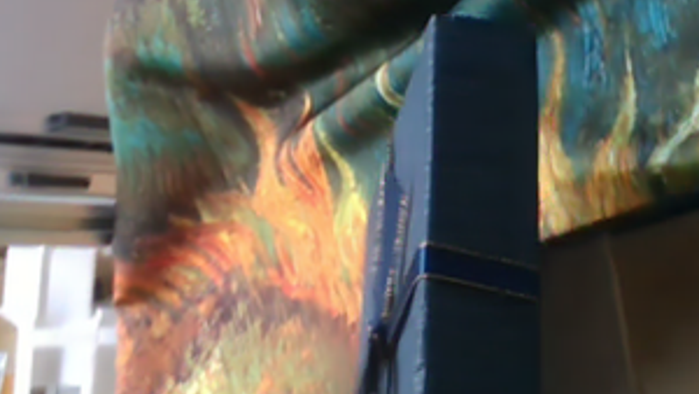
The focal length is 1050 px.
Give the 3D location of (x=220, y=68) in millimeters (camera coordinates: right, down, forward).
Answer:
(-70, -70, 587)

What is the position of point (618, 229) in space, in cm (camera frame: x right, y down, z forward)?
(8.7, 1.1, 33.5)

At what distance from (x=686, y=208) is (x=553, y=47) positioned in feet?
0.501

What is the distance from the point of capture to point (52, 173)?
1.866 metres

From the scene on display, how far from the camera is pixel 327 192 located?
0.584 metres

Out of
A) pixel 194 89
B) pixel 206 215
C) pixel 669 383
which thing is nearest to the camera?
pixel 669 383

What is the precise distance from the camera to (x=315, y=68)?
0.562m

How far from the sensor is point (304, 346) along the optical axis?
1.973 feet

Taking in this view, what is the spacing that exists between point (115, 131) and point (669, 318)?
416 mm

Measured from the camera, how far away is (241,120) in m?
0.639

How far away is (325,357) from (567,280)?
9.90 inches

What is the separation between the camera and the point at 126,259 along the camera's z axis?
68.4 cm

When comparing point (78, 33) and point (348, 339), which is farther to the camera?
point (78, 33)

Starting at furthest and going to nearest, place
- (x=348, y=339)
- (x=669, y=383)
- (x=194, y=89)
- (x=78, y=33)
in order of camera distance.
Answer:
(x=78, y=33), (x=194, y=89), (x=348, y=339), (x=669, y=383)

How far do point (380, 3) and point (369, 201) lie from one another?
0.399ft

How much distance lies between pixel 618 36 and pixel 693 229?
131 mm

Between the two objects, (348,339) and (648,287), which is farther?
(348,339)

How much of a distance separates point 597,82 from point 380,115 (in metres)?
0.129

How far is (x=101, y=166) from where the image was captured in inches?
75.31

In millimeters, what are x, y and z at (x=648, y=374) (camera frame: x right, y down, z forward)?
(94, 56, 324)

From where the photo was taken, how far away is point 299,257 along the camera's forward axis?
609mm

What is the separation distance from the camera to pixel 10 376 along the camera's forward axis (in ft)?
5.431

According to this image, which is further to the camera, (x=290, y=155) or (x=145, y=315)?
(x=145, y=315)
